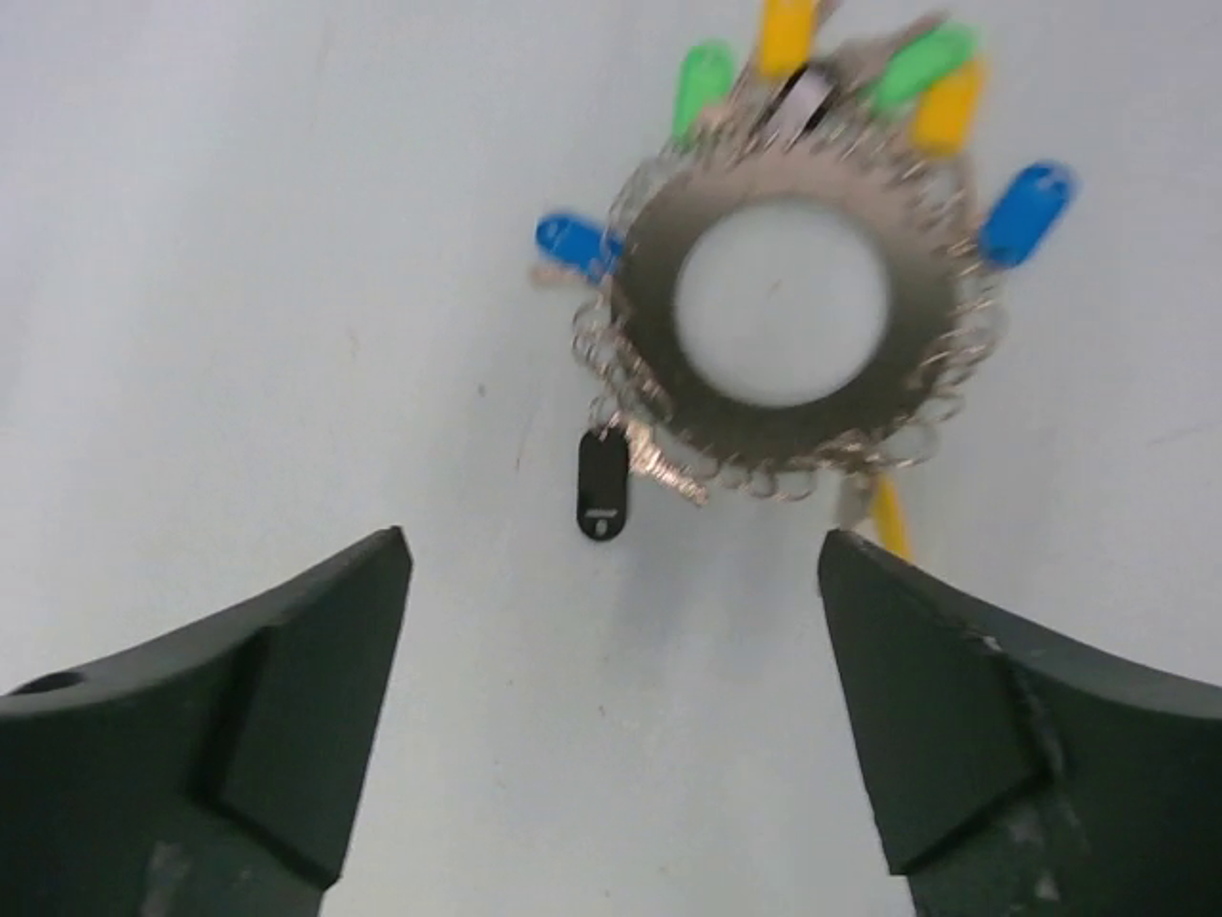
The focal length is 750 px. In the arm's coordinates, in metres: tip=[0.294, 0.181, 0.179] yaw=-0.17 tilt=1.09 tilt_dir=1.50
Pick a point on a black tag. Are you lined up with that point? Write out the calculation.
Black tag: at (604, 449)
Where the gripper would land if it went straight down: (703, 579)
Gap right in the picture ≈ -0.039 m
Gap up in the picture ≈ 0.055 m
Picture right, in the arm's axes = (cos(yaw), sin(yaw)) = (cos(-0.17), sin(-0.17)) = (0.986, -0.169)
Picture up, in the arm's axes = (-sin(yaw), cos(yaw)) = (0.169, 0.986)
Move = gap right × picture right + gap up × picture up = -0.039 × (0.986, -0.169) + 0.055 × (0.169, 0.986) = (-0.029, 0.061) m
New position = tip + move = (0.294, 0.181) + (-0.029, 0.061) = (0.265, 0.242) m
Length of the move = √((-0.029)² + 0.061²) = 0.068 m
Lined up (within 0.02 m)? 0.068 ≥ 0.02, so no
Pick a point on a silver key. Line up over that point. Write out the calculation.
Silver key: at (646, 459)
Where the gripper would land if it went straight down: (703, 579)
Gap right in the picture ≈ -0.023 m
Gap up in the picture ≈ 0.052 m
Picture right, in the arm's axes = (cos(yaw), sin(yaw)) = (cos(-0.17), sin(-0.17)) = (0.986, -0.169)
Picture up, in the arm's axes = (-sin(yaw), cos(yaw)) = (0.169, 0.986)
Move = gap right × picture right + gap up × picture up = -0.023 × (0.986, -0.169) + 0.052 × (0.169, 0.986) = (-0.014, 0.055) m
New position = tip + move = (0.294, 0.181) + (-0.014, 0.055) = (0.280, 0.236) m
Length of the move = √((-0.014)² + 0.055²) = 0.057 m
Lined up to begin with (within 0.02 m)? 0.057 ≥ 0.02, so no
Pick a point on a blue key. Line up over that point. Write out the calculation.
Blue key: at (1041, 190)
Where the gripper would land if it went straight down: (703, 579)
Gap right in the picture ≈ 0.141 m
Gap up in the picture ≈ 0.148 m
Picture right, in the arm's axes = (cos(yaw), sin(yaw)) = (cos(-0.17), sin(-0.17)) = (0.986, -0.169)
Picture up, in the arm's axes = (-sin(yaw), cos(yaw)) = (0.169, 0.986)
Move = gap right × picture right + gap up × picture up = 0.141 × (0.986, -0.169) + 0.148 × (0.169, 0.986) = (0.164, 0.122) m
New position = tip + move = (0.294, 0.181) + (0.164, 0.122) = (0.458, 0.303) m
Length of the move = √(0.164² + 0.122²) = 0.204 m
Lined up to begin with (within 0.02 m)? 0.204 ≥ 0.02, so no
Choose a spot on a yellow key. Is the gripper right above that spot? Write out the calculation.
Yellow key: at (944, 115)
Where the gripper would land if it went straight down: (703, 579)
Gap right in the picture ≈ 0.112 m
Gap up in the picture ≈ 0.195 m
Picture right, in the arm's axes = (cos(yaw), sin(yaw)) = (cos(-0.17), sin(-0.17)) = (0.986, -0.169)
Picture up, in the arm's axes = (-sin(yaw), cos(yaw)) = (0.169, 0.986)
Move = gap right × picture right + gap up × picture up = 0.112 × (0.986, -0.169) + 0.195 × (0.169, 0.986) = (0.143, 0.173) m
New position = tip + move = (0.294, 0.181) + (0.143, 0.173) = (0.437, 0.354) m
Length of the move = √(0.143² + 0.173²) = 0.224 m
Lined up (within 0.02 m)? 0.224 ≥ 0.02, so no
